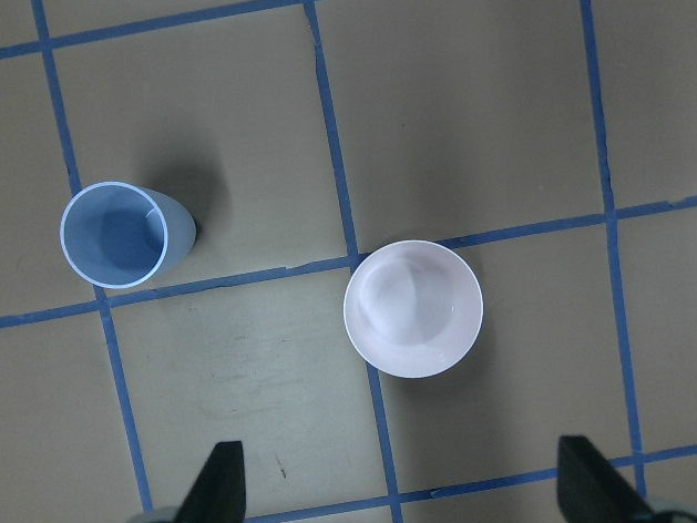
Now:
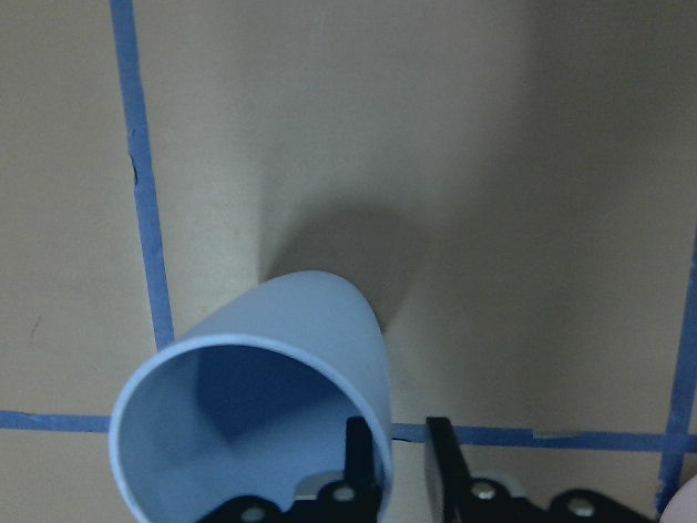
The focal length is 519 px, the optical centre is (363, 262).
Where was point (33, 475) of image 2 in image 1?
[17, 361]
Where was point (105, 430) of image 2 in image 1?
[61, 317]
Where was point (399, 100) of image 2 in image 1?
[191, 98]
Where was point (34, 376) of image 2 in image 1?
[16, 289]
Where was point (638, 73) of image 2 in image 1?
[296, 69]
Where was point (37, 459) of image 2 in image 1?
[19, 348]
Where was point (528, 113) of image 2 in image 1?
[252, 95]
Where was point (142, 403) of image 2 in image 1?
[72, 222]
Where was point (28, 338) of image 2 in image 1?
[11, 265]
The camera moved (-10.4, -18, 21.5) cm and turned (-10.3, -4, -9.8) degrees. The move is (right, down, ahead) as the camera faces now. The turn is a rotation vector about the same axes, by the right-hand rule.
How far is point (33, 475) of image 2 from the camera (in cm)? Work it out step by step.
Match in image 1: (17, 361)
Lens distortion: small
Without the rotation = (17, 361) rotated by (10.3, 4, 9.8) degrees = (66, 211)
Parallax in y = 211 - 475 = -264 px
Pixels from centre = 211 - 262 = -51 px
Depth = (focal length · move down - pixels from centre · move ahead) / parallax = (519 · (-18) - (-51) · 21.5) / (-264) = (-9342 - (-1096.5)) / (-264) = -8245.5 / (-264) = 31.2 cm
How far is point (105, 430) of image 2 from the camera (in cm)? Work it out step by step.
Match in image 1: (61, 317)
Lens distortion: small
Without the rotation = (61, 317) rotated by (10.3, 4, 9.8) degrees = (109, 176)
Parallax in y = 176 - 430 = -254 px
Pixels from centre = 176 - 262 = -86 px
Depth = (focal length · move down - pixels from centre · move ahead) / parallax = (519 · (-18) - (-86) · 21.5) / (-254) = (-9342 - (-1849)) / (-254) = -7493 / (-254) = 29.5 cm
